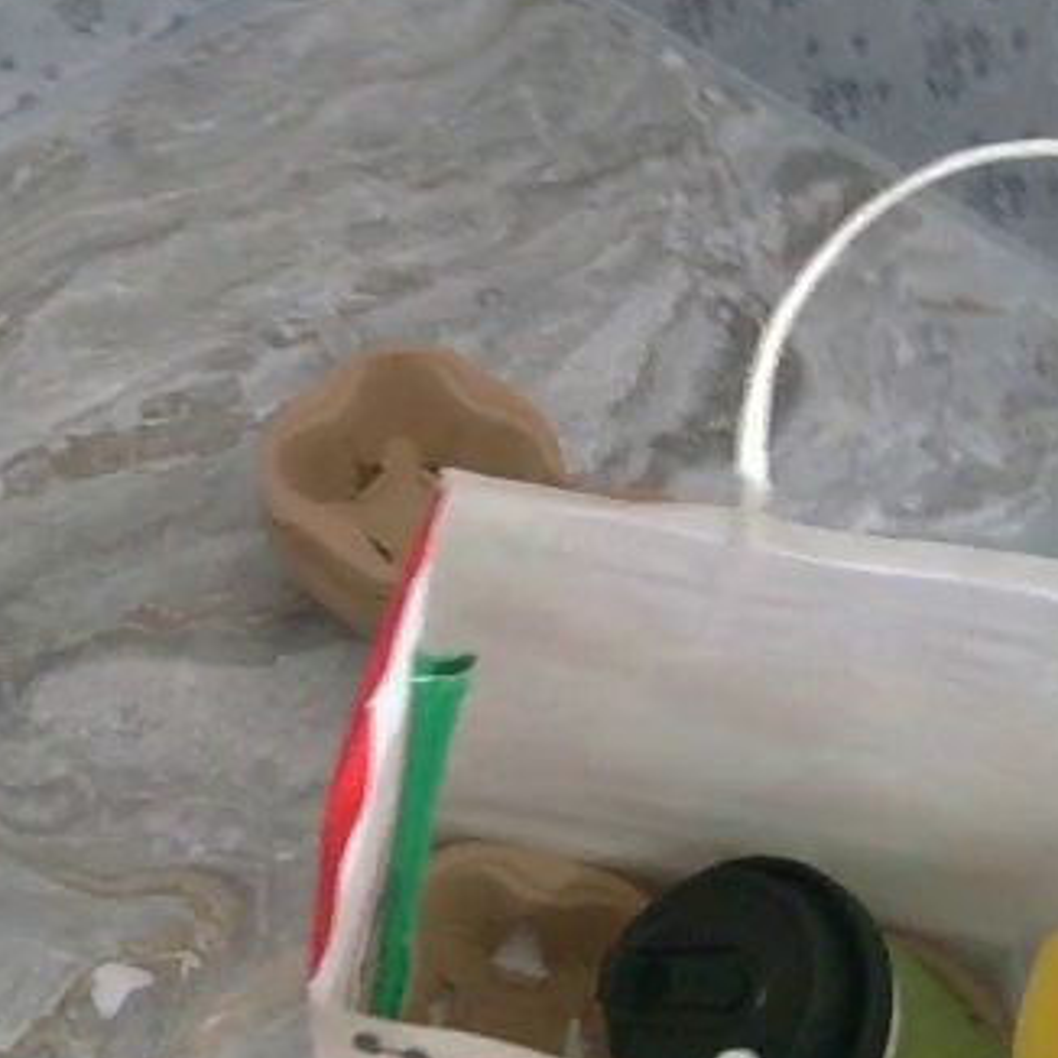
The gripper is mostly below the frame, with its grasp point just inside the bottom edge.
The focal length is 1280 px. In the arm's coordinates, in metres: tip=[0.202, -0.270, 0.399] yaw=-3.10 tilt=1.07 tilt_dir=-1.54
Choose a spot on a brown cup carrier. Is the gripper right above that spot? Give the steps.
Brown cup carrier: pixel (507, 942)
Going straight down, the gripper lands: below the picture
Error right in the picture ≈ 0.053 m
Error up in the picture ≈ 0.122 m
Picture right, in the arm's axes = (cos(yaw), sin(yaw)) = (cos(-3.10), sin(-3.10)) = (-0.999, -0.042)
Picture up, in the arm's axes = (-sin(yaw), cos(yaw)) = (0.042, -0.999)
Move = error right * picture right + error up * picture up = 0.053 * (-0.999, -0.042) + 0.122 * (0.042, -0.999) = (-0.048, -0.124) m
Goal = tip + move = (0.202, -0.270) + (-0.048, -0.124) = (0.154, -0.394) m
Distance to move = sqrt((-0.048)^2 + (-0.124)^2) = 0.133 m
Lined up (within 0.02 m)? 0.133 >= 0.02, so no
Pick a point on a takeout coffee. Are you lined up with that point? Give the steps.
Takeout coffee: pixel (790, 997)
Going straight down, the gripper lands: below the picture
Error right in the picture ≈ 0.115 m
Error up in the picture ≈ 0.072 m
Picture right, in the arm's axes = (cos(yaw), sin(yaw)) = (cos(-3.10), sin(-3.10)) = (-0.999, -0.042)
Picture up, in the arm's axes = (-sin(yaw), cos(yaw)) = (0.042, -0.999)
Move = error right * picture right + error up * picture up = 0.115 * (-0.999, -0.042) + 0.072 * (0.042, -0.999) = (-0.112, -0.077) m
Goal = tip + move = (0.202, -0.270) + (-0.112, -0.077) = (0.090, -0.347) m
Distance to move = sqrt((-0.112)^2 + (-0.077)^2) = 0.136 m
Lined up (within 0.02 m)? 0.136 >= 0.02, so no
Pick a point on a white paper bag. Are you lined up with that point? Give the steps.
White paper bag: pixel (871, 689)
Going straight down, the gripper lands: below the picture
Error right in the picture ≈ 0.122 m
Error up in the picture ≈ 0.123 m
Picture right, in the arm's axes = (cos(yaw), sin(yaw)) = (cos(-3.10), sin(-3.10)) = (-0.999, -0.042)
Picture up, in the arm's axes = (-sin(yaw), cos(yaw)) = (0.042, -0.999)
Move = error right * picture right + error up * picture up = 0.122 * (-0.999, -0.042) + 0.123 * (0.042, -0.999) = (-0.117, -0.128) m
Goal = tip + move = (0.202, -0.270) + (-0.117, -0.128) = (0.085, -0.398) m
Distance to move = sqrt((-0.117)^2 + (-0.128)^2) = 0.173 m
Lined up (within 0.02 m)? 0.173 >= 0.02, so no
